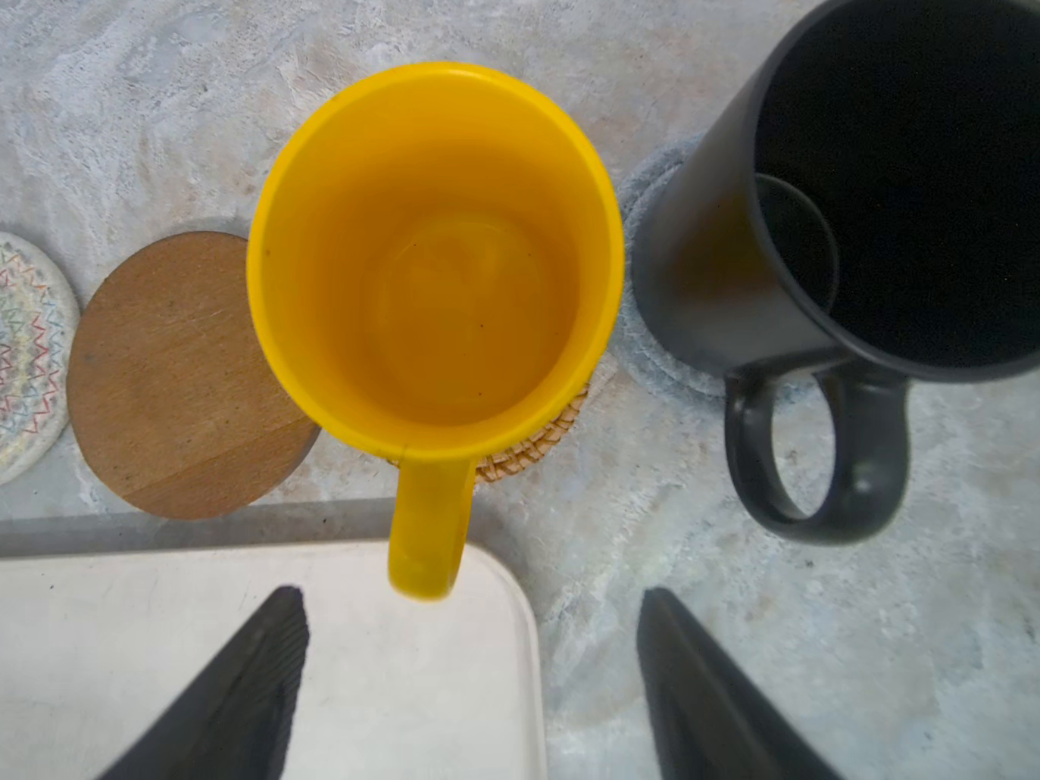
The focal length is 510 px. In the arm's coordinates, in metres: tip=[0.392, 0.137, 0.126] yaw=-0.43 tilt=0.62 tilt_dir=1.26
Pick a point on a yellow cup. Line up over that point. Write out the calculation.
Yellow cup: at (436, 263)
Where the gripper would land: (488, 502)
Error right in the picture: about -0.018 m
Error up in the picture: about 0.087 m
Picture right, in the arm's axes = (cos(yaw), sin(yaw)) = (cos(-0.43), sin(-0.43)) = (0.909, -0.417)
Picture up, in the arm's axes = (-sin(yaw), cos(yaw)) = (0.417, 0.909)
Move = error right * picture right + error up * picture up = -0.018 * (0.909, -0.417) + 0.087 * (0.417, 0.909) = (0.020, 0.087) m
Target = tip + move = (0.392, 0.137) + (0.020, 0.087) = (0.412, 0.224) m
Length of the move = sqrt(0.020^2 + 0.087^2) = 0.089 m
Lined up already (within 0.02 m)? 0.089 >= 0.02, so no
